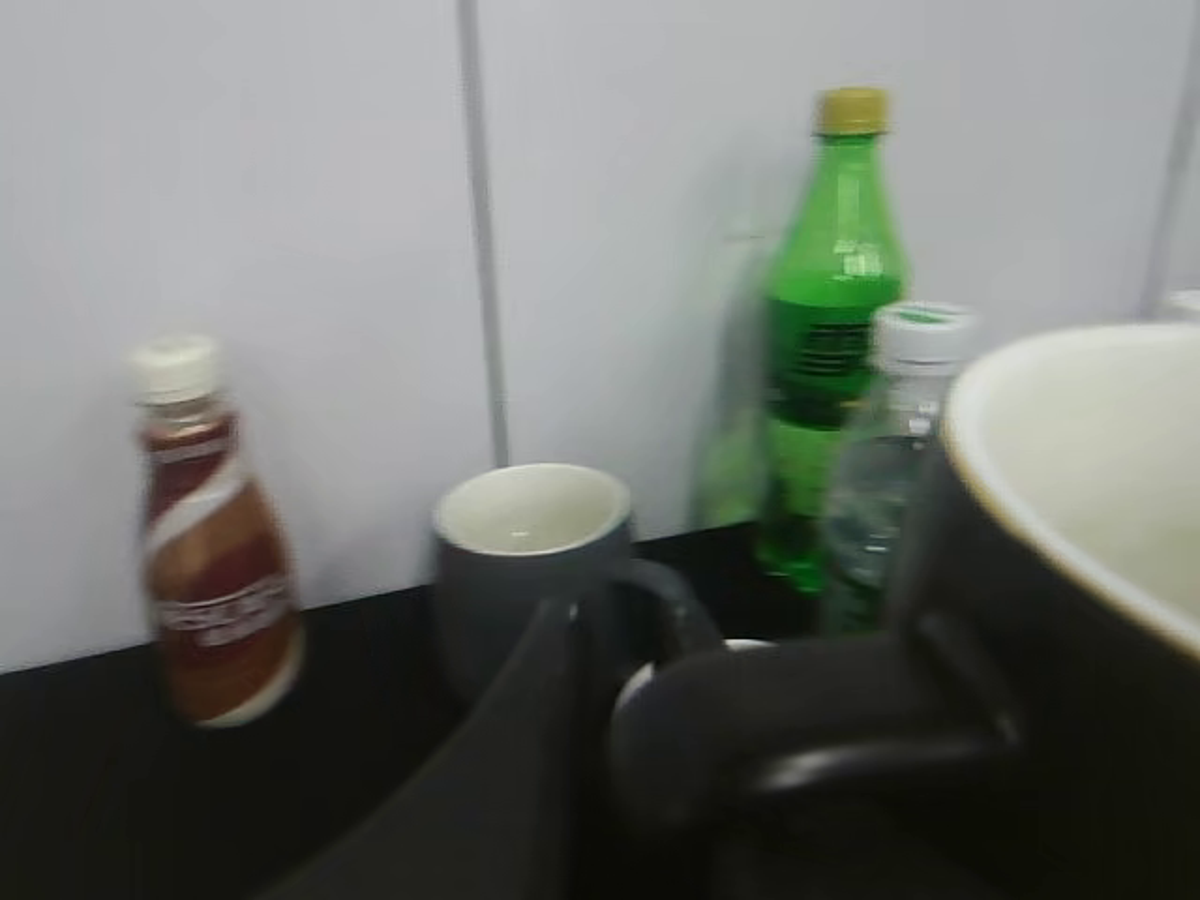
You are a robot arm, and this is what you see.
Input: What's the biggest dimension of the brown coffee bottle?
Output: 15.8cm
